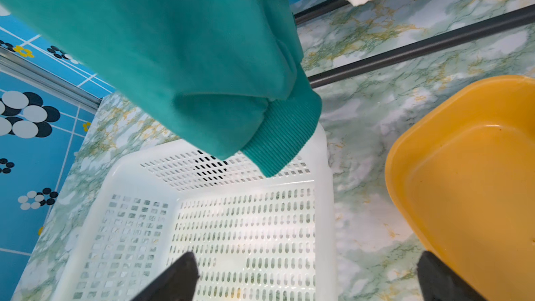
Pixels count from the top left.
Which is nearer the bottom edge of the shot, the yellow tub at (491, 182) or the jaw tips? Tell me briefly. The jaw tips are closer to the bottom edge than the yellow tub at (491, 182).
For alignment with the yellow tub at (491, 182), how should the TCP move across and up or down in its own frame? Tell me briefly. It's 185 mm right and 54 mm down.
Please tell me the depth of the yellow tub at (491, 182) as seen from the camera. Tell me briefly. 228 mm.
